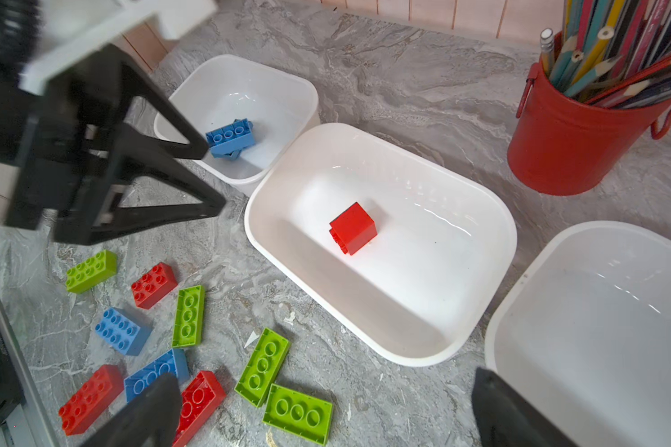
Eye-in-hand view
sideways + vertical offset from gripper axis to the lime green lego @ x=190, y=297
Left by 17.3 centimetres and down by 16.0 centimetres.
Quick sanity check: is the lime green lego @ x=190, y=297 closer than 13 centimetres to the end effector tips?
No.
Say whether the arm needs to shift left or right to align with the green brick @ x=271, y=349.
Left.
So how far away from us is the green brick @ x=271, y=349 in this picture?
Approx. 32.0 centimetres.
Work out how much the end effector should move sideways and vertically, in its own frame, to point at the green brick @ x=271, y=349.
Left by 6.3 centimetres and down by 17.2 centimetres.
